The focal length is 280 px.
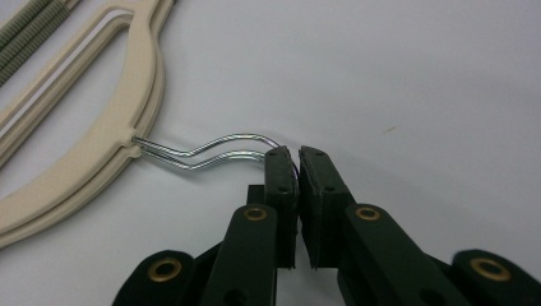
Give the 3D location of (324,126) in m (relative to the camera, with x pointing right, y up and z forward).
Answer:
(0.025, 0.012, 0.125)

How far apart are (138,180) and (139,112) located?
3.2cm

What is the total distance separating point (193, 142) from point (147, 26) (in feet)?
0.262

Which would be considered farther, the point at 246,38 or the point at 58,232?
the point at 246,38

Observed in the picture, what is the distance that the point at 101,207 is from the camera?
0.396 ft

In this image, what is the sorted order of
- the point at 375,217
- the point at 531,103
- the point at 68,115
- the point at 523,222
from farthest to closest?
the point at 68,115, the point at 531,103, the point at 523,222, the point at 375,217

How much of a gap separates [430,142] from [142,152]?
0.127 m

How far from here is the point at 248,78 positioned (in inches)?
5.66

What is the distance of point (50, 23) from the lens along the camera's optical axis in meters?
0.182

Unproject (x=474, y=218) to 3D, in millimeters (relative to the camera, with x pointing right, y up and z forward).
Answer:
(74, -24, 100)

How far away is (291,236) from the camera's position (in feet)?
0.232

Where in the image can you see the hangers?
[139, 106]

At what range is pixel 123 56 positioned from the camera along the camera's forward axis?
16.3 centimetres

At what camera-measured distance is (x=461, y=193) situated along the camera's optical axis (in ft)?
0.342

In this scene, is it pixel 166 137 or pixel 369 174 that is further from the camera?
pixel 166 137

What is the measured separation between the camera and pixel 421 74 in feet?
0.430

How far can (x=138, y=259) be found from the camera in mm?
108

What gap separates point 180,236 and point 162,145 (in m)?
0.043
